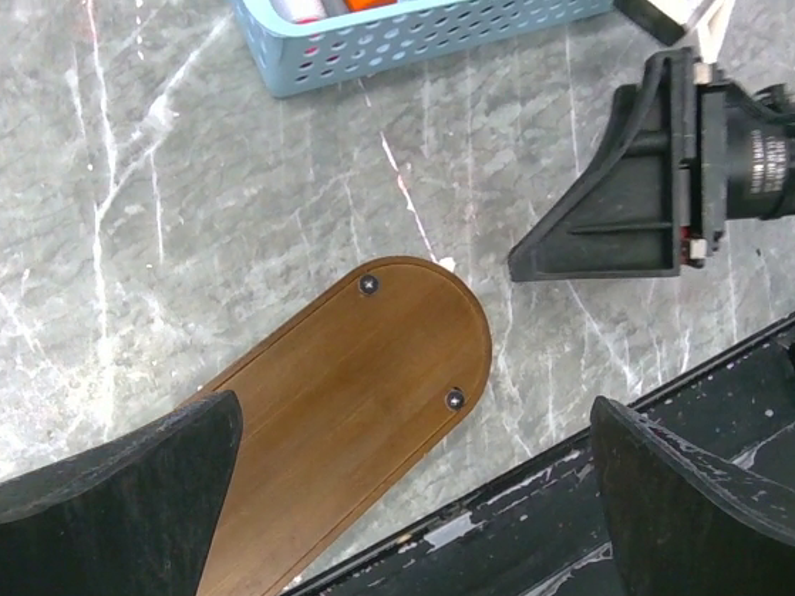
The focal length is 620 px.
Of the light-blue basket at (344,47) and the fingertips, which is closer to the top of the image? The light-blue basket at (344,47) is nearer the top of the image than the fingertips.
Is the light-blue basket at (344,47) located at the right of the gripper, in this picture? no
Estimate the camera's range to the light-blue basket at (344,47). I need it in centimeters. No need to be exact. I'd estimate 31 cm.
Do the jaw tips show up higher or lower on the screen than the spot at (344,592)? The jaw tips are higher in the photo.
